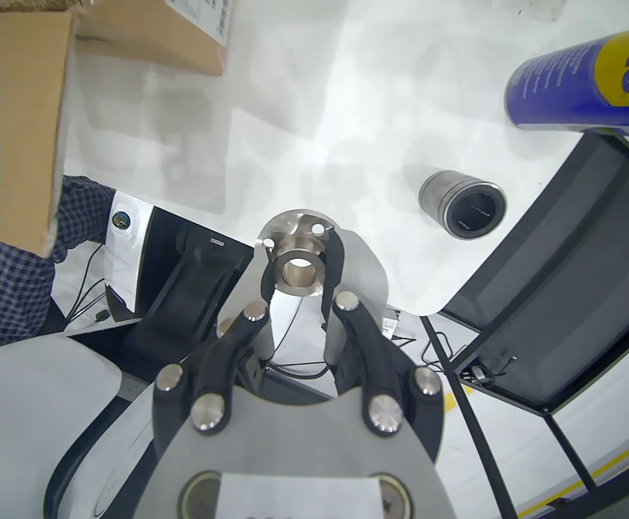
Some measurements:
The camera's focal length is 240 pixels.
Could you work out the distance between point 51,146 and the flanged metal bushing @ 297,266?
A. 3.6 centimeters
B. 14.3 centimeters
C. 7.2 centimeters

B

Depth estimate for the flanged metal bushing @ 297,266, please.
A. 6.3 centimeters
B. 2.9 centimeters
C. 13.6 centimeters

C

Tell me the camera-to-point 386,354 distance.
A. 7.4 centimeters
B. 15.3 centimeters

A

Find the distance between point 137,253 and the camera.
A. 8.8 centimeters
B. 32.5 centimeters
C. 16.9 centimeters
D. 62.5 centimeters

D

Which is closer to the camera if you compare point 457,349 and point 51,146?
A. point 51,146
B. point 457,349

A

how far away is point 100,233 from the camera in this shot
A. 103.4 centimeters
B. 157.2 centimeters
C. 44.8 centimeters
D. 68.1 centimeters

D

